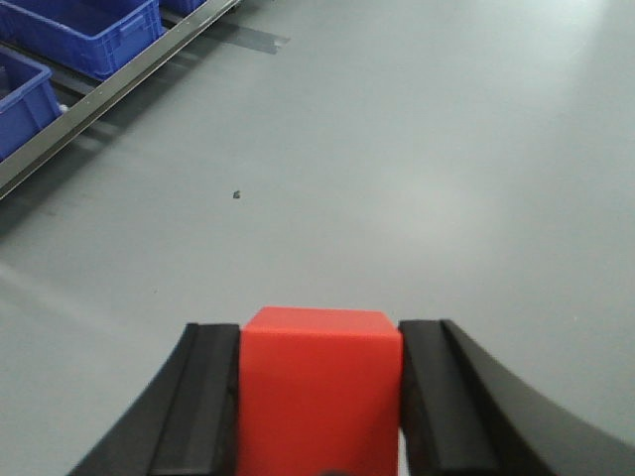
the point at 121,335 vs the red cube at 317,398, which is further away
Reply in plain English.
From the camera's viewpoint, the farther of the point at 121,335 and the red cube at 317,398 is the point at 121,335.
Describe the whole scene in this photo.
A dark two-fingered gripper holds a bright red block above a smooth, pale grey-green surface. A metal rail runs diagonally across the upper left corner, with blue plastic bins beyond it. The rest of the surface is mostly empty apart from a small dark speck and some light reflections.
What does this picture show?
It shows a robot-style gripper holding a red block over a mostly bare, shiny grey surface, with blue bins in the corner.
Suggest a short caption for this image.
Gripper holding a red block
